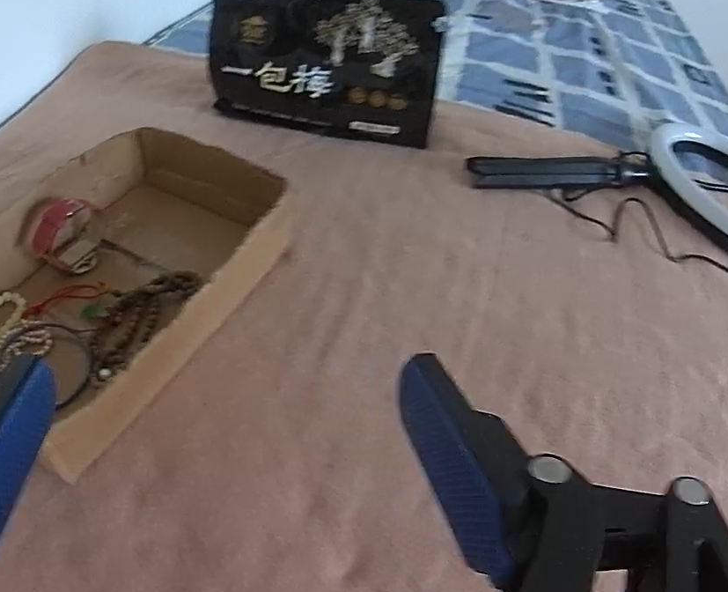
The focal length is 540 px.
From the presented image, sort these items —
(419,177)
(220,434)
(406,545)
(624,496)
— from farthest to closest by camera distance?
(419,177) > (220,434) > (406,545) > (624,496)

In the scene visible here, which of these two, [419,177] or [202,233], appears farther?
[419,177]

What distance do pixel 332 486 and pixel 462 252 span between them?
22.4 cm

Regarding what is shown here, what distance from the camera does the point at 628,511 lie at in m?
0.08

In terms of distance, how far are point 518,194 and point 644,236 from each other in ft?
0.45

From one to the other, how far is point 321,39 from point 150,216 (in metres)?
0.23

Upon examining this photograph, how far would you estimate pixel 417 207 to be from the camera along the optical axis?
0.47 meters

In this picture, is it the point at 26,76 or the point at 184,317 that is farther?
the point at 26,76

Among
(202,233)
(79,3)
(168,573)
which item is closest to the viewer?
(168,573)

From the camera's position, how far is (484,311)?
0.40 m

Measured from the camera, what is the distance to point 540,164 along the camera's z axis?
50.6 cm

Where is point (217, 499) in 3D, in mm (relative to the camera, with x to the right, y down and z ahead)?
(-77, 118, 287)

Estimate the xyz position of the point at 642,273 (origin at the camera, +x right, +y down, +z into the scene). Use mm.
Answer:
(257, -11, 449)

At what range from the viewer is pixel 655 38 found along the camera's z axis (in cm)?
95.1

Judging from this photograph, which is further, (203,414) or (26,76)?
(26,76)

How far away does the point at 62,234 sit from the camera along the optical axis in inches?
14.93

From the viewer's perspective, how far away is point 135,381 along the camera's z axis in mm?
277

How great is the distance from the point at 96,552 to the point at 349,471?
0.496 ft

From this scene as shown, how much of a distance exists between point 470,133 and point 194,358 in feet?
1.23

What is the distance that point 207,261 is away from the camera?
1.301 ft

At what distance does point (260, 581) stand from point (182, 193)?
1.050 ft

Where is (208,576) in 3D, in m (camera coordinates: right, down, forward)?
(-0.073, 0.154, 0.256)

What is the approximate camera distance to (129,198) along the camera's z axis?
43.2cm
